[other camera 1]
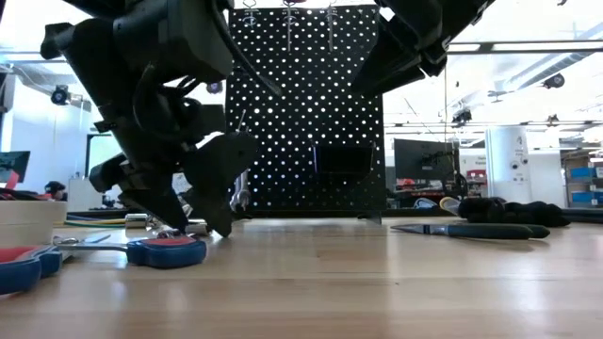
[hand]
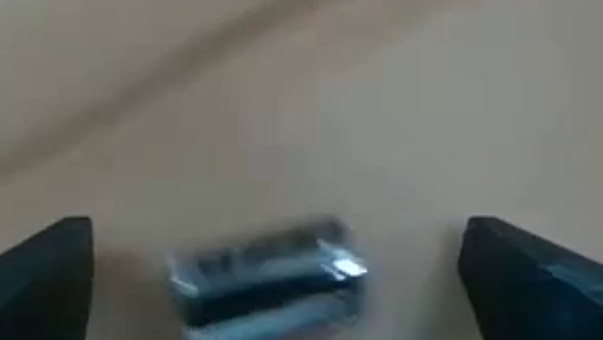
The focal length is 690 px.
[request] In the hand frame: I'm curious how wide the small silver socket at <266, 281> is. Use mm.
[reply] Around 16 millimeters, I'd say.
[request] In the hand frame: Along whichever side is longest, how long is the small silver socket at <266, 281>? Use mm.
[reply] around 29 millimeters
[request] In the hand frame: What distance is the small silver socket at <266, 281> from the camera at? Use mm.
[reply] It's about 103 millimeters away.
